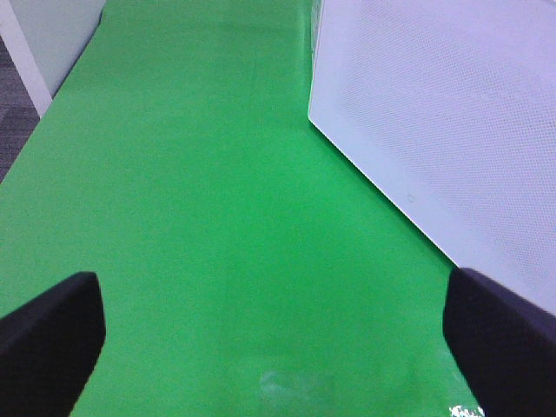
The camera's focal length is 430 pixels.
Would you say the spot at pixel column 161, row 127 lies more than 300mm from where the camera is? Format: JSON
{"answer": true}
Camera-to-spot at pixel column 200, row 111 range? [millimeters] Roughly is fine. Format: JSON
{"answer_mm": 558}
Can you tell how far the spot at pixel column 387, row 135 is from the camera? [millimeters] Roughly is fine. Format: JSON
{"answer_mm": 419}
